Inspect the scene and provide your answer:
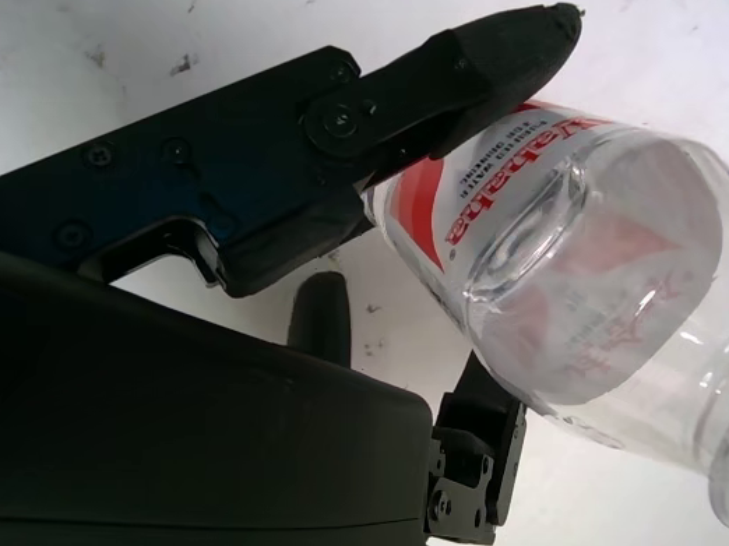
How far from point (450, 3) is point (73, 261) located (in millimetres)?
167

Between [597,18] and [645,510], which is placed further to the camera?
[645,510]

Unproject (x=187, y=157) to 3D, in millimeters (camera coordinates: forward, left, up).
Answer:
(74, 23, 15)

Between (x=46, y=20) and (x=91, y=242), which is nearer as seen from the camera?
(x=91, y=242)

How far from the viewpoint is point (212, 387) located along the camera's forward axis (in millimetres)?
62

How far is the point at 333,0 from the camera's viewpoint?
0.180 metres

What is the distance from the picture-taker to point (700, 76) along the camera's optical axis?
22.2 centimetres

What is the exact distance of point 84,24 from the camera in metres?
0.166

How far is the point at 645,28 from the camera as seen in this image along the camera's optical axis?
208mm

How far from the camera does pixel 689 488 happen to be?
13.35 inches

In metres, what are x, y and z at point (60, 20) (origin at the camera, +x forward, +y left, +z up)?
(0.165, 0.090, 0.075)

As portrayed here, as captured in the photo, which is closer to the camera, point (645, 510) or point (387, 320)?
point (387, 320)

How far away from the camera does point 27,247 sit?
6.7 cm

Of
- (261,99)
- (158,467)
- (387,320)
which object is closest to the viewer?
(158,467)

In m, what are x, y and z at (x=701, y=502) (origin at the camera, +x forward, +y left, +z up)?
(0.350, -0.222, -0.151)

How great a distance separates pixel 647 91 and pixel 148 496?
23.5 cm

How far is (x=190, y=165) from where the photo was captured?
2.92 inches

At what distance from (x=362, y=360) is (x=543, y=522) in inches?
6.67

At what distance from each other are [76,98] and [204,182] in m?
0.128

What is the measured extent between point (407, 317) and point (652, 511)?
23.4cm

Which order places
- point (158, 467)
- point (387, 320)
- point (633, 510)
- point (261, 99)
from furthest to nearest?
1. point (633, 510)
2. point (387, 320)
3. point (261, 99)
4. point (158, 467)

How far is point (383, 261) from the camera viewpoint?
0.222 m

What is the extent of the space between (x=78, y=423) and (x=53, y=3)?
0.517 feet
